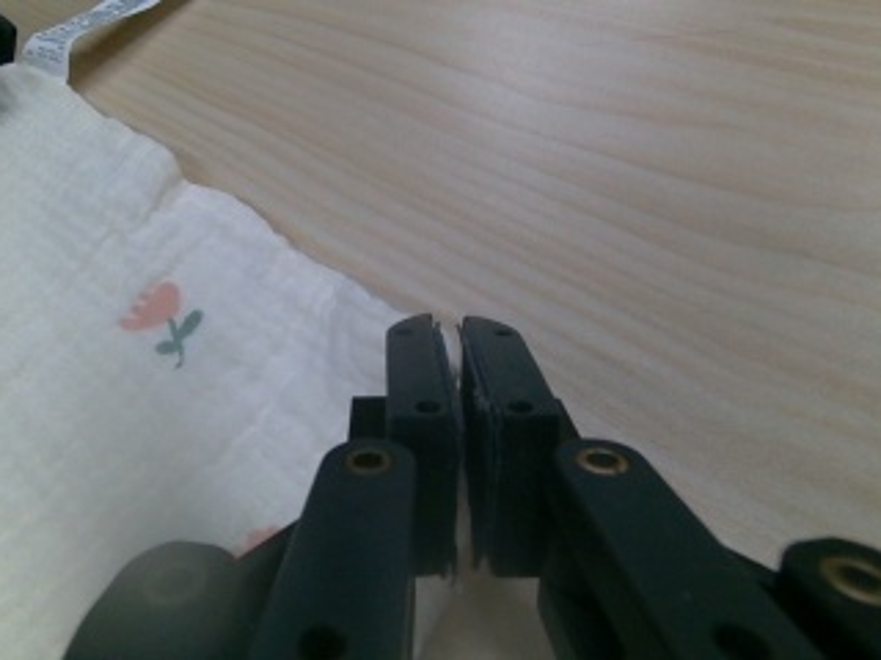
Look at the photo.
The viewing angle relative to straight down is 35 degrees.
